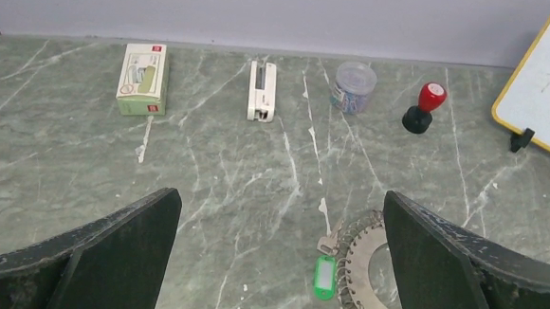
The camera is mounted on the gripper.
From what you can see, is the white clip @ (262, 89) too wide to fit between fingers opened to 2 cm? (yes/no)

Yes

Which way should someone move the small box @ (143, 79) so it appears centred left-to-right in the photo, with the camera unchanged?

Right

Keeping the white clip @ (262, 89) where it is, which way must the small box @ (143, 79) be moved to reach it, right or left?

Right

